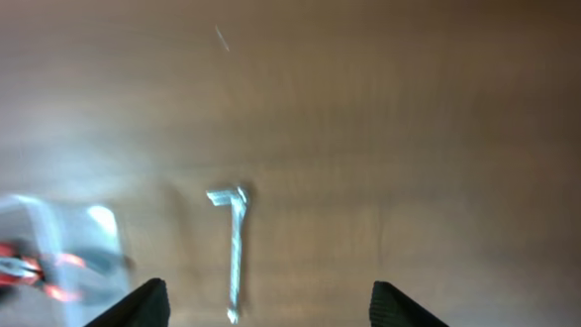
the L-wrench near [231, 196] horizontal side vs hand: left
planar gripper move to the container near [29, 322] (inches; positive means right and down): -10.1, 8.2
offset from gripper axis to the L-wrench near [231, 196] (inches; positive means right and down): -1.5, 3.0
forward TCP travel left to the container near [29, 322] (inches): 6.6
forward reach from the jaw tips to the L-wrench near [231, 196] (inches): 8.1
